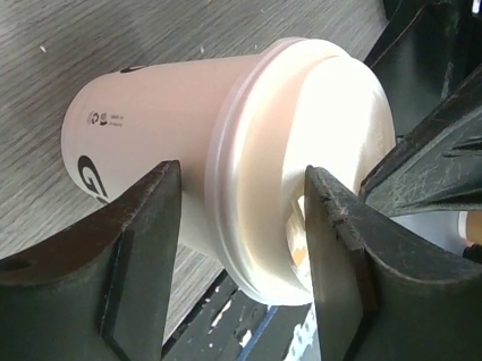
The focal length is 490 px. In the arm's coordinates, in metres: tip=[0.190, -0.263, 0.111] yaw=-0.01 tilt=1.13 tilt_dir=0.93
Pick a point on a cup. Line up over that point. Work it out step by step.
Cup: at (279, 110)
Going straight down, the gripper lands at: (111, 154)
Error right in the picture ≈ 0.000 m
Error up in the picture ≈ 0.020 m
Picture right, in the arm's axes = (cos(yaw), sin(yaw)) = (cos(-0.01), sin(-0.01)) = (1.000, -0.010)
Picture up, in the arm's axes = (-sin(yaw), cos(yaw)) = (0.010, 1.000)
Move = error right × picture right + error up × picture up = 0.000 × (1.000, -0.010) + 0.020 × (0.010, 1.000) = (0.000, 0.020) m
Target = tip + move = (0.190, -0.263) + (0.000, 0.020) = (0.190, -0.243) m
Distance to move = √(0.000² + 0.020²) = 0.02000 m
Lined up before moving (within 0.02 m)? 0.02000 ≥ 0.02, so no
